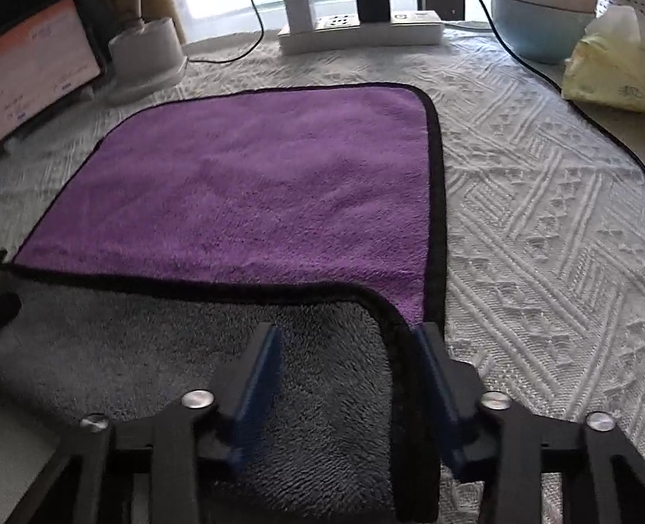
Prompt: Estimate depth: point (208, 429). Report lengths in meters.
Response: Somewhere near 0.073 m.

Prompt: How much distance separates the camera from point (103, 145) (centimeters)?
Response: The depth is 28.7 cm.

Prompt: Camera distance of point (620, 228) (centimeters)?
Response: Estimated at 14.8 cm.

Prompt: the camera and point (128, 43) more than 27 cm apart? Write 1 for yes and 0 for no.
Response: 1

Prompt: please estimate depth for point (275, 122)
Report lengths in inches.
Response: 10.0 in.

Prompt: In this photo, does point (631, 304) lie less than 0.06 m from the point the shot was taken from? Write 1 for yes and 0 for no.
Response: 0

